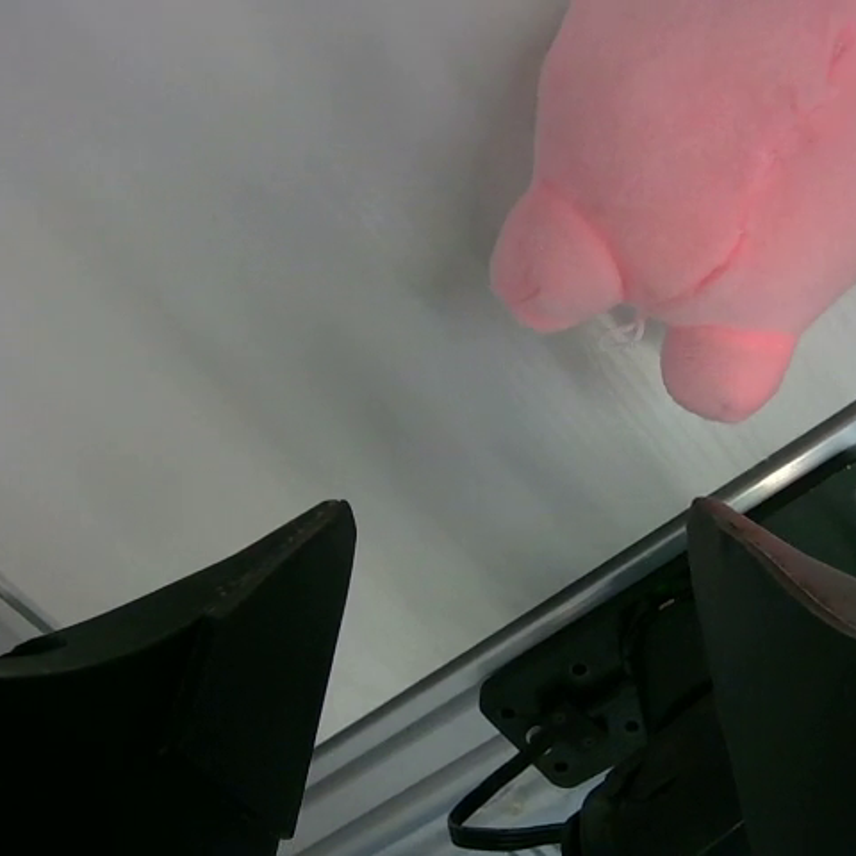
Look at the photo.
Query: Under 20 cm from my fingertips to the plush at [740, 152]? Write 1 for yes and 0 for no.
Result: 1
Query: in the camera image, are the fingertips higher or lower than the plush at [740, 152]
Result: lower
